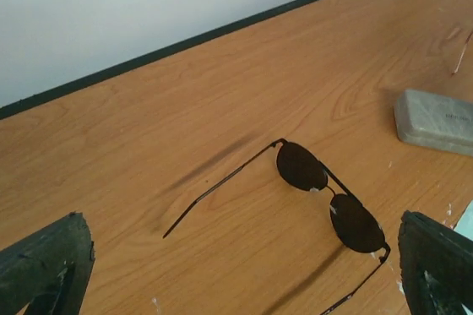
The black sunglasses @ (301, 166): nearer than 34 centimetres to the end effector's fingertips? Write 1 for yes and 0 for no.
1

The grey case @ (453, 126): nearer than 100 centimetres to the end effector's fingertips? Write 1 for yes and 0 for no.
1

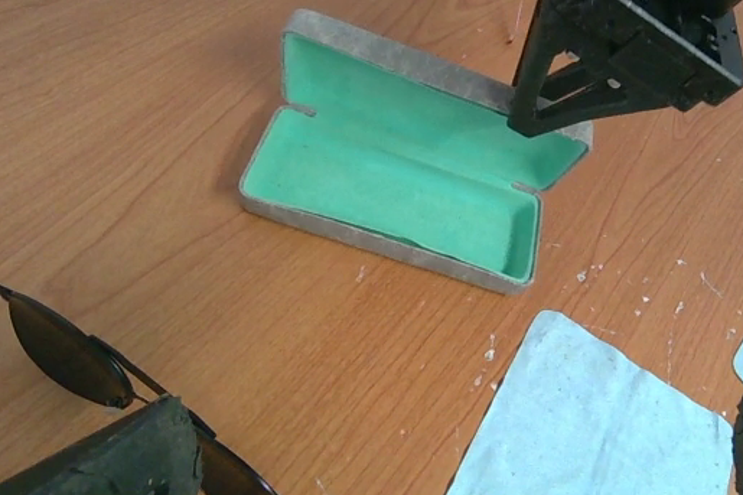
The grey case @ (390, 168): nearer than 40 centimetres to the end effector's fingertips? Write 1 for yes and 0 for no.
1

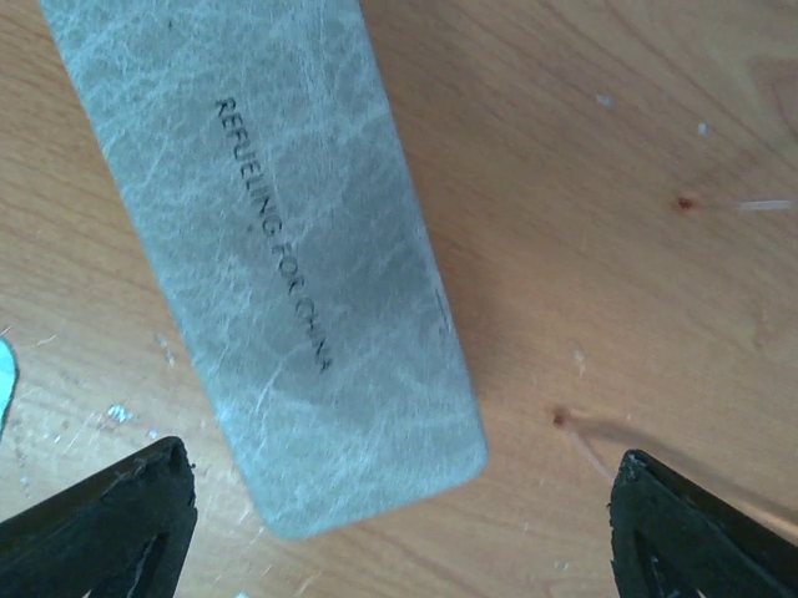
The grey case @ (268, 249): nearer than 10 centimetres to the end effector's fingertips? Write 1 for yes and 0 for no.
1

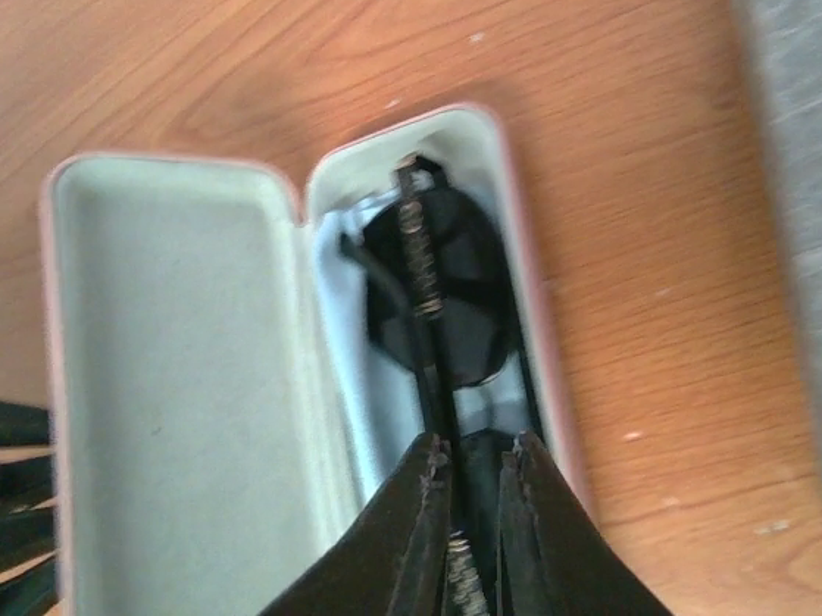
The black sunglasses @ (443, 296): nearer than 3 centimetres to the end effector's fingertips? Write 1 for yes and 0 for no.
0

